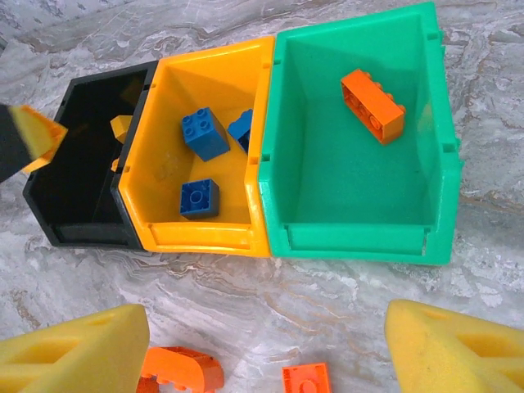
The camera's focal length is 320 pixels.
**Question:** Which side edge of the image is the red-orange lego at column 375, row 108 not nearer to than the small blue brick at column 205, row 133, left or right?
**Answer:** Left.

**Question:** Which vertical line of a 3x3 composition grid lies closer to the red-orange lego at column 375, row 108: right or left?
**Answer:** Right.

